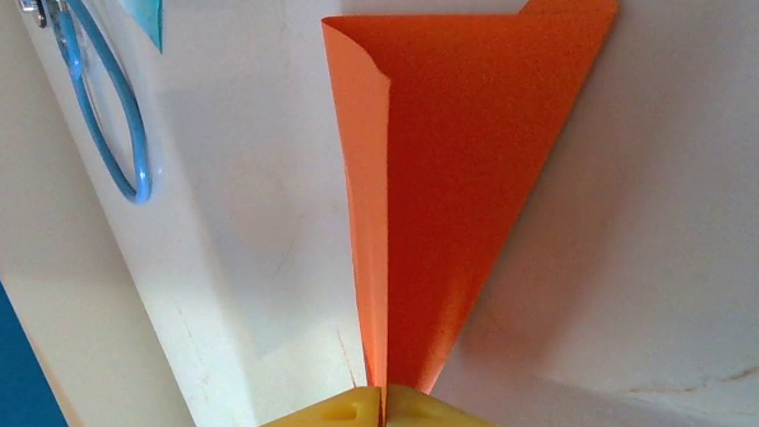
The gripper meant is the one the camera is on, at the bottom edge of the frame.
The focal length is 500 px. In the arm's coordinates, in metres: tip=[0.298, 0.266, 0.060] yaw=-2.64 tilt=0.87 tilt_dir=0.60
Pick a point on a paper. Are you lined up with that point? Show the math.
Paper: pixel (468, 142)
Going straight down, the gripper lands at: (534, 306)
Error right in the image ~ -0.007 m
Error up in the image ~ 0.045 m
Image right, in the arm's axes = (cos(yaw), sin(yaw)) = (cos(-2.64), sin(-2.64)) = (-0.877, -0.481)
Image up, in the arm's axes = (-sin(yaw), cos(yaw)) = (0.481, -0.877)
Move = error right * image right + error up * image up = -0.007 * (-0.877, -0.481) + 0.045 * (0.481, -0.877) = (0.028, -0.036) m
Goal = tip + move = (0.298, 0.266) + (0.028, -0.036) = (0.326, 0.230) m
Distance to move = sqrt(0.028**2 + (-0.036)**2) = 0.046 m
Lined up (within 0.02 m)? 0.046 >= 0.02, so no
